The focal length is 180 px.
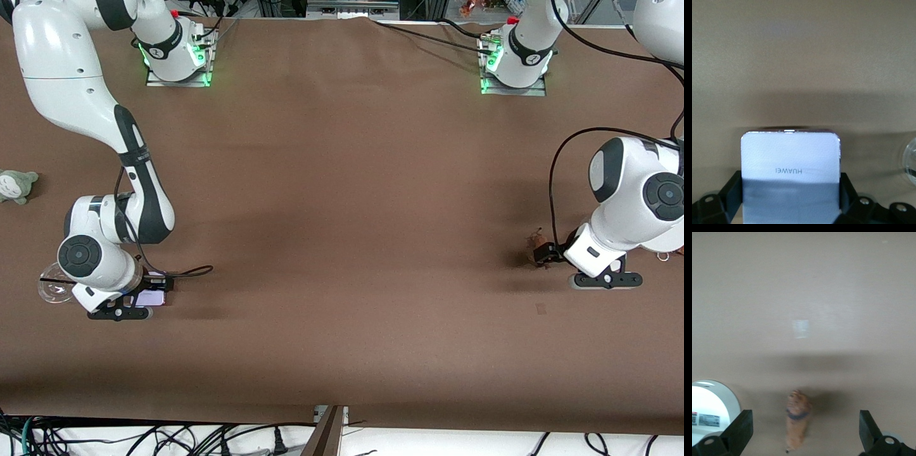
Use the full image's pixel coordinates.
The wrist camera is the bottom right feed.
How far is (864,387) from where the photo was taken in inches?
11.70

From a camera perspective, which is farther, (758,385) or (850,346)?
(758,385)

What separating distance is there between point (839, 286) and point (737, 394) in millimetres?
253

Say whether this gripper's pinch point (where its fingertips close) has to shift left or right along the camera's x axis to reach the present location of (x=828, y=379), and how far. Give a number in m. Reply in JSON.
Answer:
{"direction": "right", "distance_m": 0.038}

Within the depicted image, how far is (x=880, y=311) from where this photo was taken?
28.8cm

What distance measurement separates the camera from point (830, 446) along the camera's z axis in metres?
0.309

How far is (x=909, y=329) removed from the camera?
28.4 cm

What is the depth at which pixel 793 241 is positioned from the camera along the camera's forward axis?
29.7 cm

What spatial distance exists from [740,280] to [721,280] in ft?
0.107

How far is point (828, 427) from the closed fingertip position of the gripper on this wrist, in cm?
17.0

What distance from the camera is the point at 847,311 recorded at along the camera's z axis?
0.294 meters

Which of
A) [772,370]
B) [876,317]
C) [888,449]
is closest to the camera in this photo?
[888,449]

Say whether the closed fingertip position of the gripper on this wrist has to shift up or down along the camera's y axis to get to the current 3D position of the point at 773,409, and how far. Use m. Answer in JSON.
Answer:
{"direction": "down", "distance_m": 0.049}

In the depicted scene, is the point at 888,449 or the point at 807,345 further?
the point at 807,345

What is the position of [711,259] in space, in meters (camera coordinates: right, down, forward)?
(-0.153, -0.141, 0.313)

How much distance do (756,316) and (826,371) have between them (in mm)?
151

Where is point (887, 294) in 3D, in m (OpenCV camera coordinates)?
(0.136, -0.081, 0.285)

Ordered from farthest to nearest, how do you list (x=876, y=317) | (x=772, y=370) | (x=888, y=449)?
1. (x=772, y=370)
2. (x=876, y=317)
3. (x=888, y=449)

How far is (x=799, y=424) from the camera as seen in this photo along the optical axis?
259 millimetres

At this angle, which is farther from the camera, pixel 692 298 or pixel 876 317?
pixel 692 298

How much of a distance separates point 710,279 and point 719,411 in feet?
0.709

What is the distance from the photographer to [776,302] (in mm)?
306

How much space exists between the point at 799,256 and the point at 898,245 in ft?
0.532

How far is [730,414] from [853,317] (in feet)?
0.830

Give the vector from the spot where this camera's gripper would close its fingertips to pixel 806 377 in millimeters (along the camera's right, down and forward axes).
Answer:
(2, -8, 143)

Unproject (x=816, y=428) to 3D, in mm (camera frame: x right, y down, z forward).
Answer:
(23, 146, 310)

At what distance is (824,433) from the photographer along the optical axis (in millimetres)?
309
